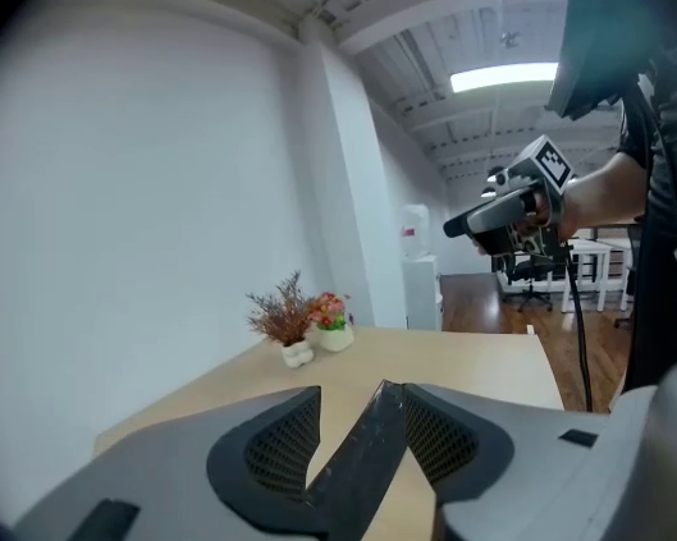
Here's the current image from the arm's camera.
Which has the lower depth value, the point at (x=408, y=157) or the point at (x=250, y=298)? Answer in a sentence.
Answer: The point at (x=250, y=298) is the nearer one.
The point at (x=266, y=430) from the point at (x=250, y=298), distance (inches)? Tell me briefly.
Answer: Around 34.2 inches, point to point.
How far does the point at (x=515, y=339) sit from the point at (x=256, y=356) (inches)? Tell me briefly.
Answer: Roughly 35.8 inches in a straight line.
Checking: how far is the point at (x=256, y=356) from my camera right now (inches)? Tell me briefly.
Answer: 28.0 inches.
Is the distance from the camera to the point at (x=341, y=225) greater than the distance to the point at (x=266, y=430)?
Answer: yep
How much distance separates the camera from the point at (x=452, y=344) (inches)? Answer in a sentence.
Answer: The depth is 19.1 inches.
What's the distance from my viewpoint to the point at (x=515, y=339) (inches)? Tell me briefly.
Answer: About 15.8 inches from the camera.
